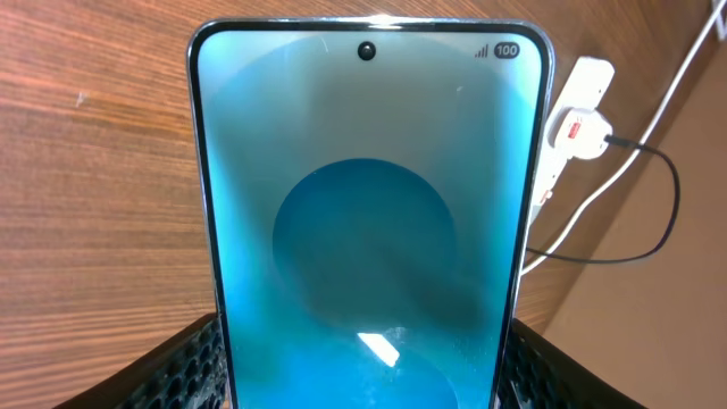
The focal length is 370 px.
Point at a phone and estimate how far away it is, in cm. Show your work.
Location: (369, 115)
Edges: (206, 213), (527, 213)
Apparent size = 527 − 206 = 321 px
Physical size ≈ 7.1 cm
Distance = focal length × physical size / apparent size = 370 × 7.1 / 321 = 8.2 cm
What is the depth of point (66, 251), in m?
0.210
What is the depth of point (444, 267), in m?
0.084
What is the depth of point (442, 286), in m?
0.086
